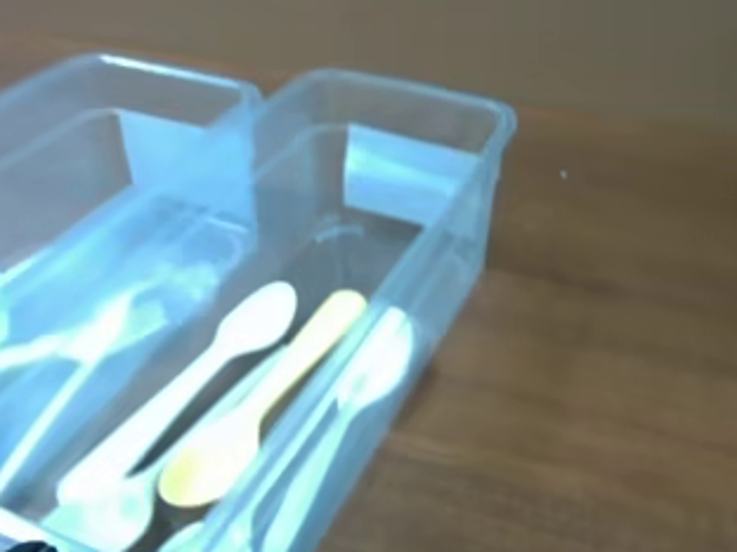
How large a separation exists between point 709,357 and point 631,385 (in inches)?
2.04

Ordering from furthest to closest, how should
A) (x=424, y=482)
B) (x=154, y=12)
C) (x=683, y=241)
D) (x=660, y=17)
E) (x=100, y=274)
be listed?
1. (x=154, y=12)
2. (x=660, y=17)
3. (x=683, y=241)
4. (x=100, y=274)
5. (x=424, y=482)

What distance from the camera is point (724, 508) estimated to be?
1.063ft

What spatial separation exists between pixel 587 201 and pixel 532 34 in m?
0.17

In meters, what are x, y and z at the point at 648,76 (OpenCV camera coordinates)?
(0.222, -0.158, 0.593)

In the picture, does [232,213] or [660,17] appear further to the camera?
[660,17]

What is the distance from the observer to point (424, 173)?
1.560 feet

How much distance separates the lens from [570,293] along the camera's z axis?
0.44 metres

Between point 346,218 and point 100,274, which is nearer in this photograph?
point 100,274

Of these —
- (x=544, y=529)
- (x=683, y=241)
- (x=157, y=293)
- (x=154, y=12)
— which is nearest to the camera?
(x=544, y=529)

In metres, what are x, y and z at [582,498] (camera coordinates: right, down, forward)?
(0.096, 0.099, 0.331)

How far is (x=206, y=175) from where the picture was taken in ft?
1.31

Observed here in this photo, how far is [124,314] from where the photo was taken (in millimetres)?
393

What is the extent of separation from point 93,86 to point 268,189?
0.12 meters

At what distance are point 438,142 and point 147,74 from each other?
174 millimetres

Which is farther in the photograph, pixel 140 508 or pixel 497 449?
pixel 497 449

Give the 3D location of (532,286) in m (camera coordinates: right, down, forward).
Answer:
(0.098, 0.006, 0.449)

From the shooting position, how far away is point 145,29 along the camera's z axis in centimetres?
73.0

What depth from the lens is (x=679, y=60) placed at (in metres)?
0.58

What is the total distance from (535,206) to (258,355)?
0.721ft

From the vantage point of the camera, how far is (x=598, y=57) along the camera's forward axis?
598 mm

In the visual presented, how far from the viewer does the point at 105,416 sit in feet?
1.25

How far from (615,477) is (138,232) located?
0.25 metres
